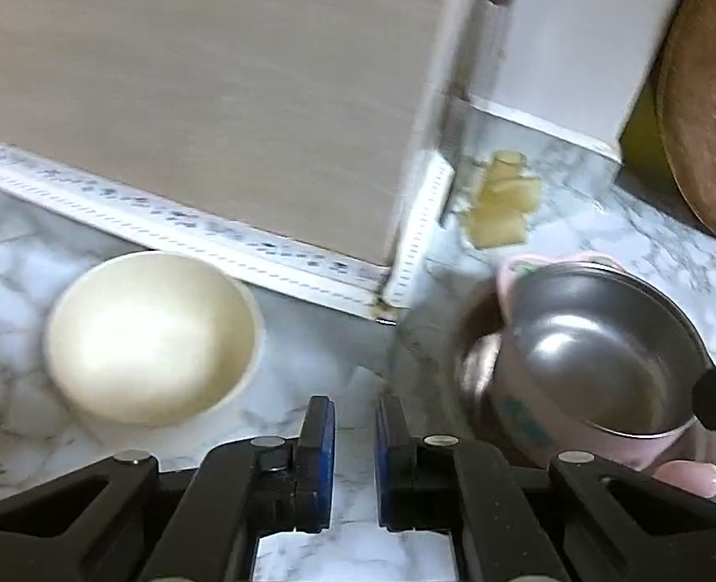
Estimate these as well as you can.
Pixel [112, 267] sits 32.4cm from the camera.
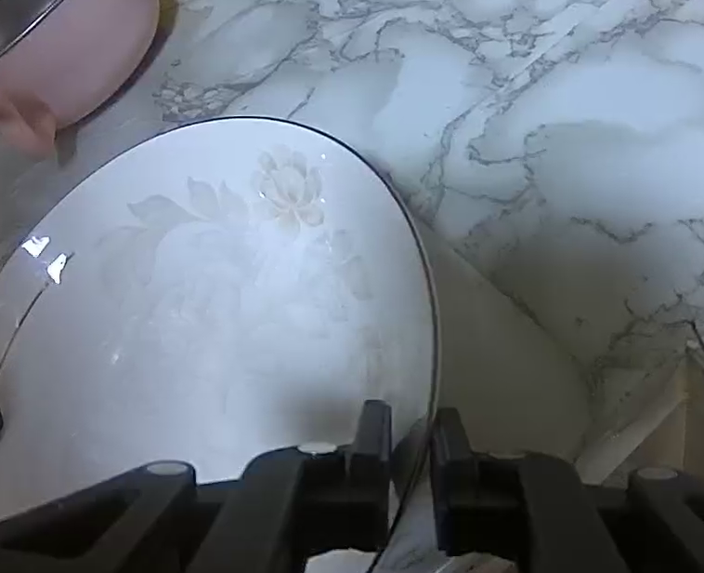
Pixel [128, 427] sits 21.0cm from the camera.
